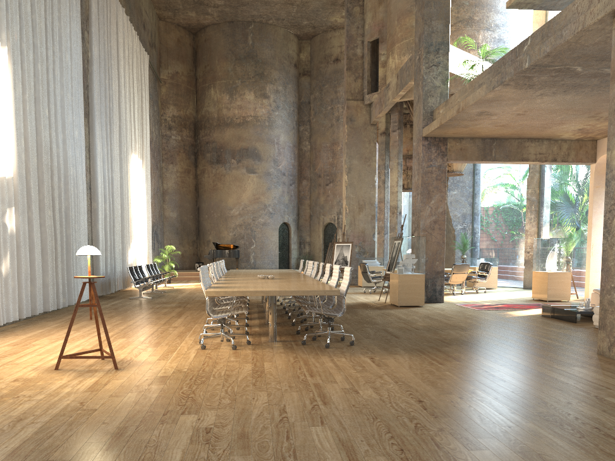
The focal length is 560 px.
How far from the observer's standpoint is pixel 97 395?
4574mm

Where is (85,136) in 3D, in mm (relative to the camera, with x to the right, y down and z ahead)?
(-5464, -2283, 14045)

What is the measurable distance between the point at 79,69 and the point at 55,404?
422 inches

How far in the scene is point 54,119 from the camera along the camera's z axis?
37.2 feet

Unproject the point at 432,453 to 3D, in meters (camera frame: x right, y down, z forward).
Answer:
(0.76, 1.35, 3.24)

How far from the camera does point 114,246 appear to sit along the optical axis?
15719 mm

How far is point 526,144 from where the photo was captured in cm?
1343

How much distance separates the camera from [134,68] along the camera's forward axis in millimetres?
19612

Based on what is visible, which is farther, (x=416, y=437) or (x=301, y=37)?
(x=301, y=37)

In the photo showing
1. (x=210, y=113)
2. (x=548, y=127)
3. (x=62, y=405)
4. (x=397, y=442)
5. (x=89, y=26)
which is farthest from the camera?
(x=210, y=113)

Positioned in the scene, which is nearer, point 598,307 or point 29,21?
point 598,307

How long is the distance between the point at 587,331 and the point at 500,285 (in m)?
24.2

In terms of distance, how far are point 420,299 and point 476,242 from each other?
64.4 ft

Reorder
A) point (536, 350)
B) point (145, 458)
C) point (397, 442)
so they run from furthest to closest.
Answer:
1. point (536, 350)
2. point (397, 442)
3. point (145, 458)

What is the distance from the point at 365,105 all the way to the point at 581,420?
17300 millimetres

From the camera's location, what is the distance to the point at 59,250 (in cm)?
1124

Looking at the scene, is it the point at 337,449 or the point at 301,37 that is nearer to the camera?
the point at 337,449

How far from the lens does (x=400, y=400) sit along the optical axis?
4.45 meters

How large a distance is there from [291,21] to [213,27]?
355 centimetres

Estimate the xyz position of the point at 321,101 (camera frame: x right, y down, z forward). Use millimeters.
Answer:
(664, -6137, 27695)

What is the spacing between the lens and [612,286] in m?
6.34

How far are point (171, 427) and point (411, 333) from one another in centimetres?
510

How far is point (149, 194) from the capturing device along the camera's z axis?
2157 centimetres
